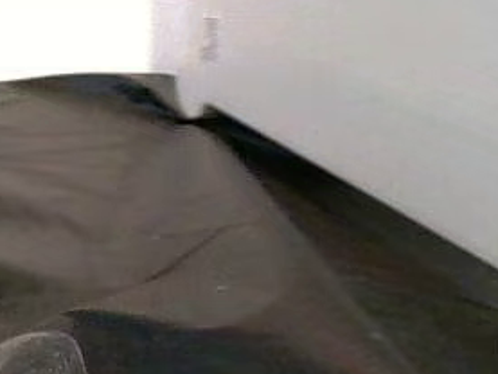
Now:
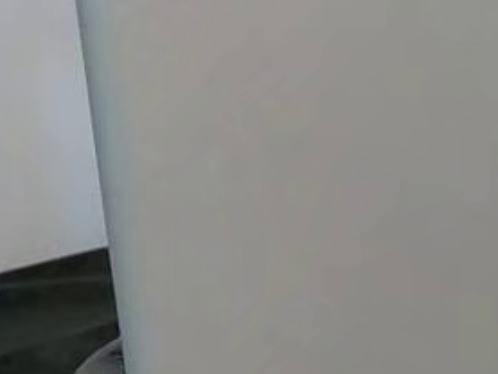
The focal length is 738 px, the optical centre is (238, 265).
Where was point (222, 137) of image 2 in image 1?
out of view
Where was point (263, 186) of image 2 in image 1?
out of view
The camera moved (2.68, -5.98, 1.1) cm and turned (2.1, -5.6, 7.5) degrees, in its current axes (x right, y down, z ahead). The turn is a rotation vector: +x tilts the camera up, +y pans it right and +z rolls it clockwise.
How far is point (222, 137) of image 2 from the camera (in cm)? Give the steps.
Same point in image 1: out of view, so can't triangulate
Estimated depth ≈ 5.9 cm
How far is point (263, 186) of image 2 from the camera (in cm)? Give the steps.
Same point in image 1: out of view, so can't triangulate
Estimated depth ≈ 6.0 cm
